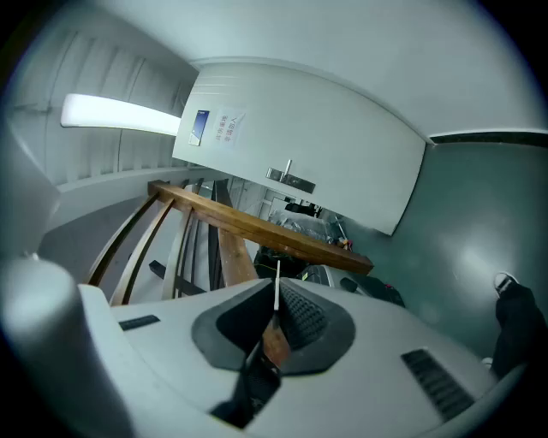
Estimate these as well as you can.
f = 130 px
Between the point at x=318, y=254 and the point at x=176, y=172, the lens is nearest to the point at x=318, y=254.
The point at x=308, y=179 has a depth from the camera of 0.87 meters.
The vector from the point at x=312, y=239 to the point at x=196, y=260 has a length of 2.25 meters.
